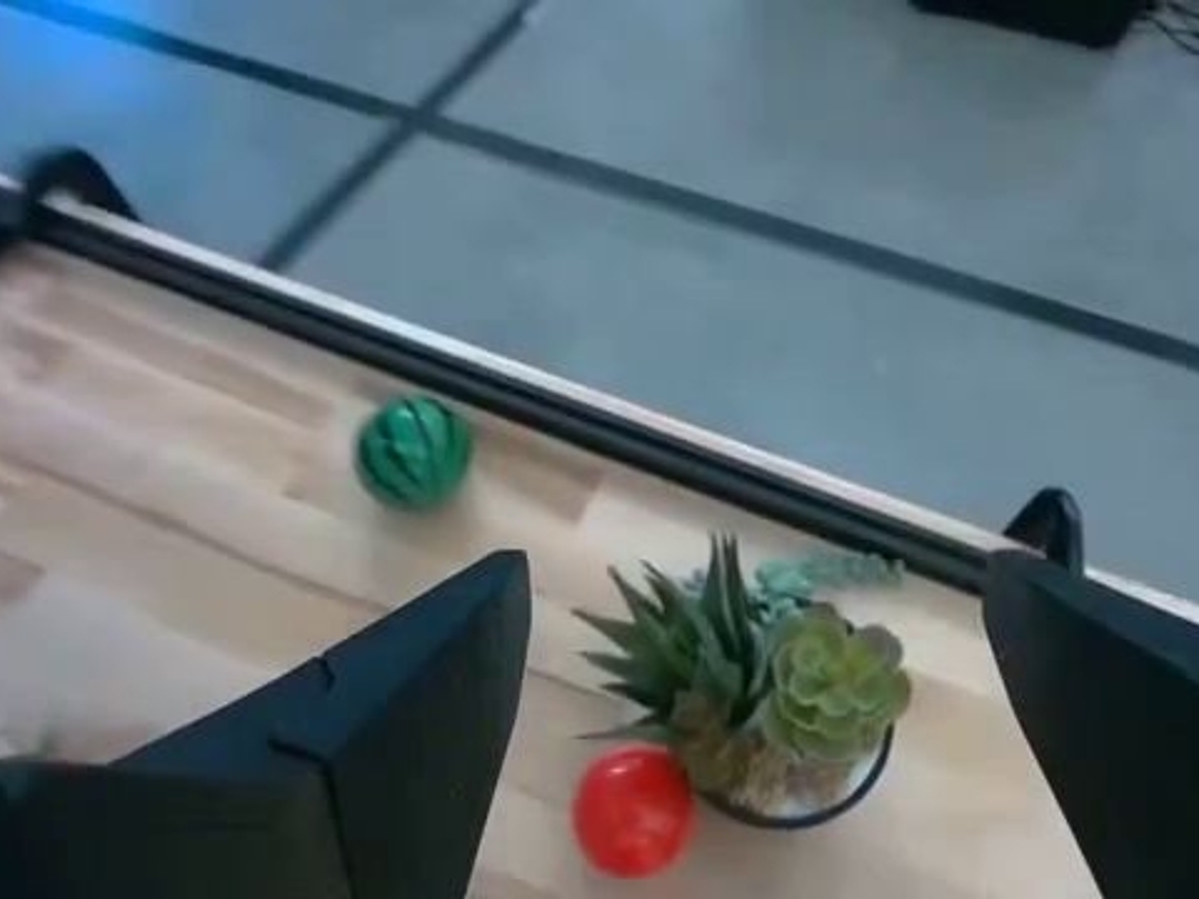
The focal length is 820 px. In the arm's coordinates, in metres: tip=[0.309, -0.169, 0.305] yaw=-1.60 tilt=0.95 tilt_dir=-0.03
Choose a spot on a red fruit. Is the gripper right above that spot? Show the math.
Red fruit: pixel (633, 807)
Spot straight below the gripper: (724, 870)
Error right in the picture ≈ -0.040 m
Error up in the picture ≈ 0.019 m
Picture right, in the arm's axes = (cos(yaw), sin(yaw)) = (cos(-1.60), sin(-1.60)) = (-0.029, -1.000)
Picture up, in the arm's axes = (-sin(yaw), cos(yaw)) = (1.000, -0.029)
Move = error right * picture right + error up * picture up = -0.040 * (-0.029, -1.000) + 0.019 * (1.000, -0.029) = (0.020, 0.039) m
Goal = tip + move = (0.309, -0.169) + (0.020, 0.039) = (0.329, -0.130) m
Distance to move = sqrt(0.020^2 + 0.039^2) = 0.044 m
Lined up (within 0.02 m)? 0.044 >= 0.02, so no
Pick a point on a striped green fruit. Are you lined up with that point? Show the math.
Striped green fruit: pixel (410, 450)
Spot straight below the gripper: (724, 870)
Error right in the picture ≈ -0.163 m
Error up in the picture ≈ 0.186 m
Picture right, in the arm's axes = (cos(yaw), sin(yaw)) = (cos(-1.60), sin(-1.60)) = (-0.029, -1.000)
Picture up, in the arm's axes = (-sin(yaw), cos(yaw)) = (1.000, -0.029)
Move = error right * picture right + error up * picture up = -0.163 * (-0.029, -1.000) + 0.186 * (1.000, -0.029) = (0.191, 0.158) m
Goal = tip + move = (0.309, -0.169) + (0.191, 0.158) = (0.500, -0.011) m
Distance to move = sqrt(0.191^2 + 0.158^2) = 0.248 m
Lined up (within 0.02 m)? 0.248 >= 0.02, so no
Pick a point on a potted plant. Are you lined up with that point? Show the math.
Potted plant: pixel (758, 687)
Spot straight below the gripper: (724, 870)
Error right in the picture ≈ 0.012 m
Error up in the picture ≈ 0.057 m
Picture right, in the arm's axes = (cos(yaw), sin(yaw)) = (cos(-1.60), sin(-1.60)) = (-0.029, -1.000)
Picture up, in the arm's axes = (-sin(yaw), cos(yaw)) = (1.000, -0.029)
Move = error right * picture right + error up * picture up = 0.012 * (-0.029, -1.000) + 0.057 * (1.000, -0.029) = (0.057, -0.014) m
Goal = tip + move = (0.309, -0.169) + (0.057, -0.014) = (0.366, -0.183) m
Distance to move = sqrt(0.057^2 + (-0.014)^2) = 0.059 m
Lined up (within 0.02 m)? 0.059 >= 0.02, so no
